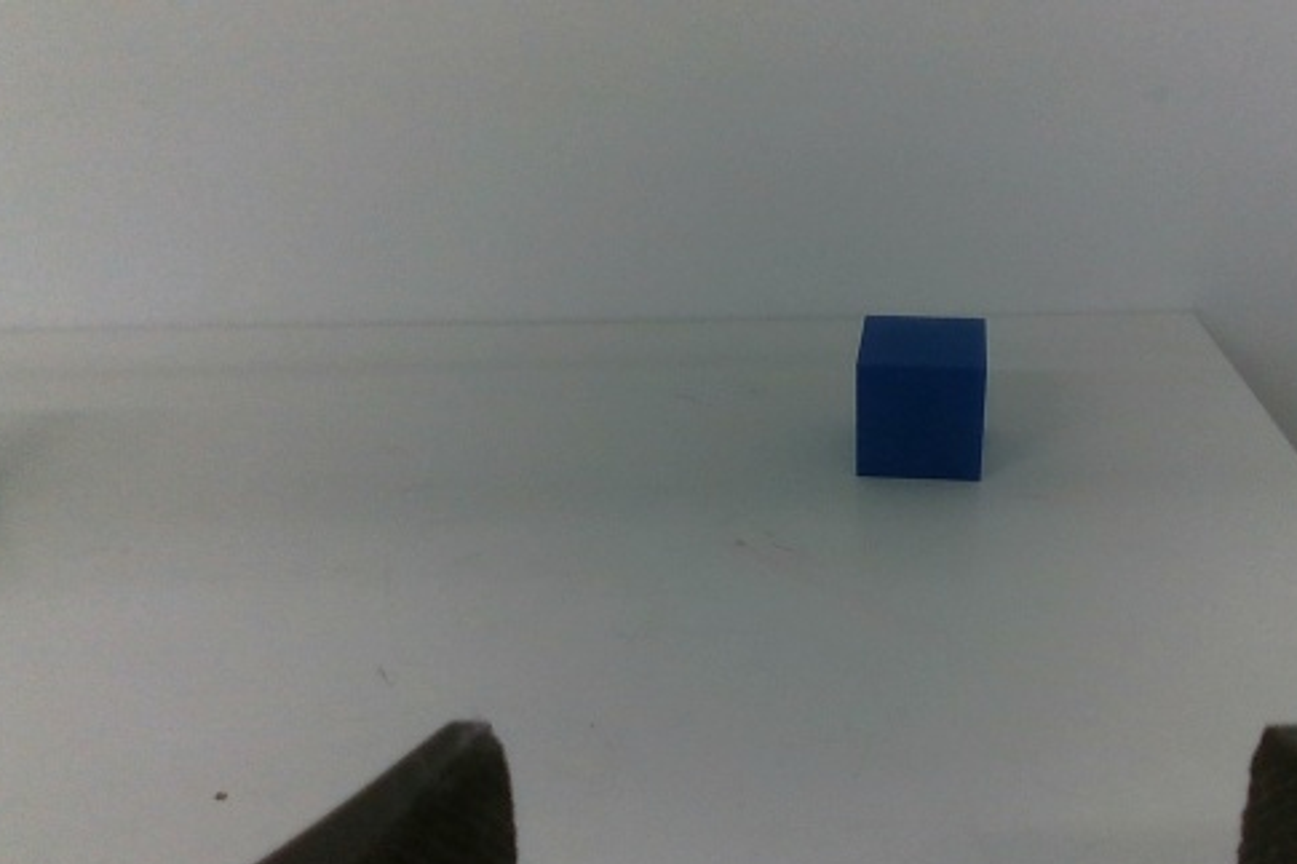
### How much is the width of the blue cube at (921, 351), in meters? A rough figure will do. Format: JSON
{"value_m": 0.05}

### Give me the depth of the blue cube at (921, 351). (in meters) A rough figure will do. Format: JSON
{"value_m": 0.47}

